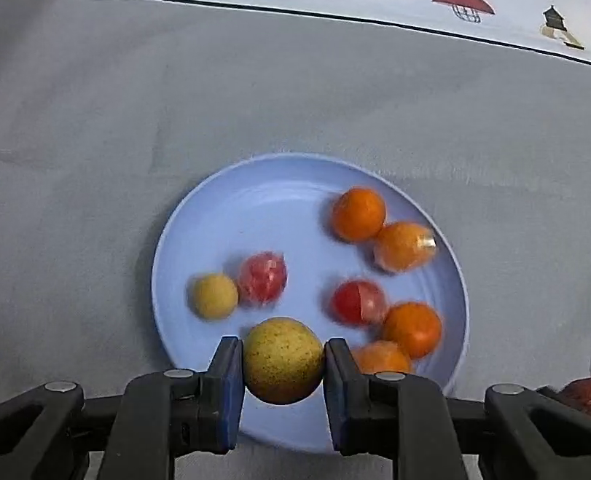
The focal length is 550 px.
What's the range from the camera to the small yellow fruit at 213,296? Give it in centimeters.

30.4

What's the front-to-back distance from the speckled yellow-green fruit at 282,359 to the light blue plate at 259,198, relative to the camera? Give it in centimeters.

22.9

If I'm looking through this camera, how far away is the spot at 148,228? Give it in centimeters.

33.9

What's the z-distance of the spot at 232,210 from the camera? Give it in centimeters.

34.8

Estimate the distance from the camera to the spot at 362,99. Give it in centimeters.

44.0

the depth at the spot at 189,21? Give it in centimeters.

44.5

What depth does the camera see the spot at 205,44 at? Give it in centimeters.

43.6

